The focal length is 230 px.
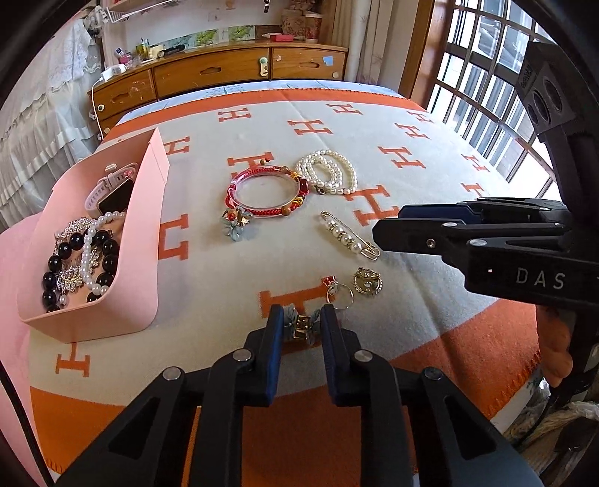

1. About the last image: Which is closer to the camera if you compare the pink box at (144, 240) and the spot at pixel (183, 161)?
the pink box at (144, 240)
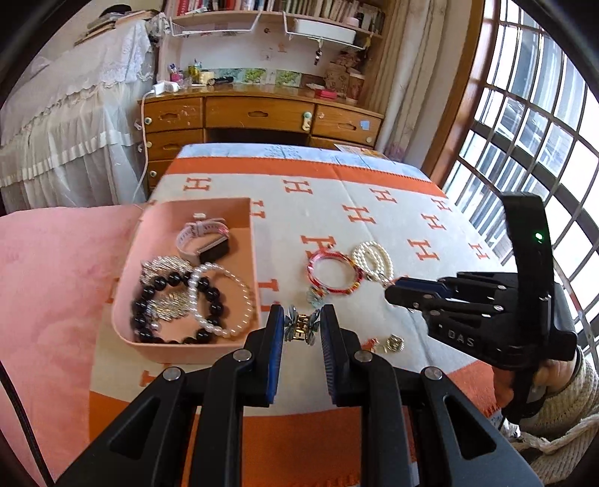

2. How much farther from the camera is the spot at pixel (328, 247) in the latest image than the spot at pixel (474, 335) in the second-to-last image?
17.0cm
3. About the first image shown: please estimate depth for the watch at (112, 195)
14.8cm
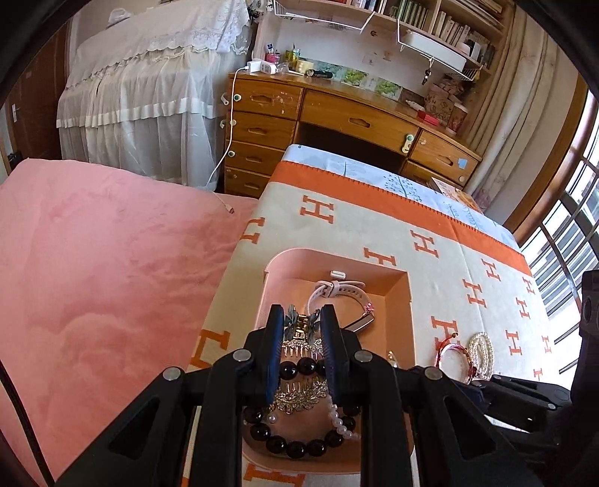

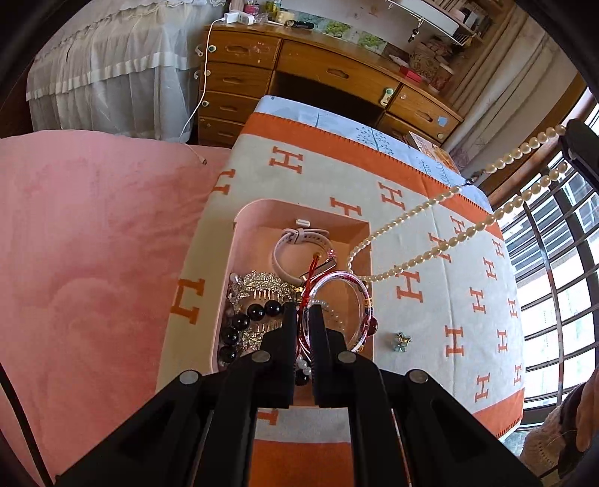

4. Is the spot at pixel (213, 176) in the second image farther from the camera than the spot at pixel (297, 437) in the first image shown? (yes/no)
yes
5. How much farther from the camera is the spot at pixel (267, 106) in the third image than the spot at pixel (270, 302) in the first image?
68.8cm
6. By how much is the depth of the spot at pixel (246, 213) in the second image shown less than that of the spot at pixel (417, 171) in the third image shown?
60.4cm
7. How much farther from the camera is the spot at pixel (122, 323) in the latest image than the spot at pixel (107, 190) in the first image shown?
9.0cm
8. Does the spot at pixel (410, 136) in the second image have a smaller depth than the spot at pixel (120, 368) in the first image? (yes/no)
no
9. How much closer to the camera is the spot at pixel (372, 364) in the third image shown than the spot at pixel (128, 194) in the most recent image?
27.8cm
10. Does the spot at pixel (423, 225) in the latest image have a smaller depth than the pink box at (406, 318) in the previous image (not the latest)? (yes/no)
no
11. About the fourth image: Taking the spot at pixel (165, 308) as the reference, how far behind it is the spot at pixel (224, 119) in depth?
64.6cm
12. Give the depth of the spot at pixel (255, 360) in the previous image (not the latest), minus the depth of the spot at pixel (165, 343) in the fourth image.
-9.5cm
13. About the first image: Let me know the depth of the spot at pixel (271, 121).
26.6cm
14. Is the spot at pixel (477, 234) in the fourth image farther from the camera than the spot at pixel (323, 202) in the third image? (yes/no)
yes
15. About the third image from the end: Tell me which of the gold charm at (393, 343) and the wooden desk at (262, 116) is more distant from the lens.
the wooden desk
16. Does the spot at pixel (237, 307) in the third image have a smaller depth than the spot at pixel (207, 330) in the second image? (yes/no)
no
